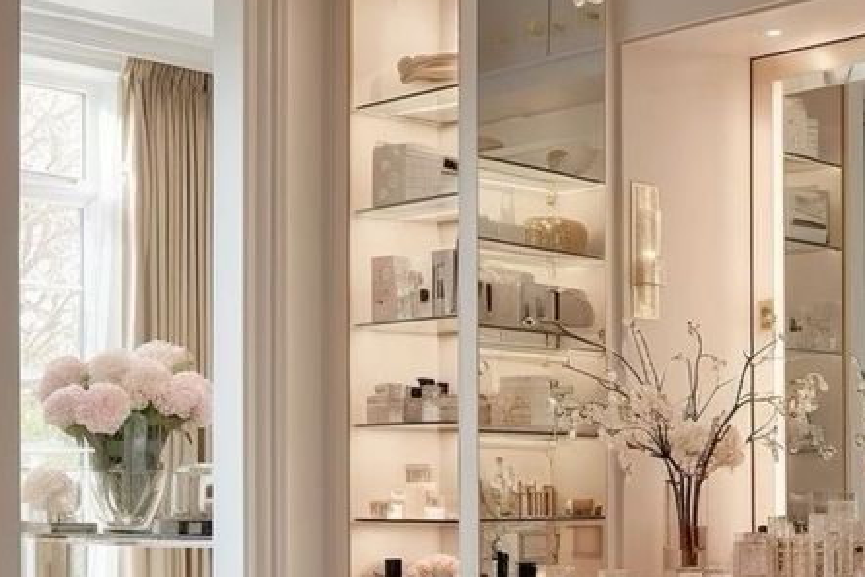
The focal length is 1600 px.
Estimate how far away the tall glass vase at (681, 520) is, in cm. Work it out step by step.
Endpoints: (680, 483), (684, 569)
Physical span ~ 24.0 cm
Span in the image = sqrt((684 - 680)**2 + (569 - 483)**2) = 86 px
Distance from the camera = focal length * physical span / span in the image = 1600 * 24.0 / 86 = 446.5 cm
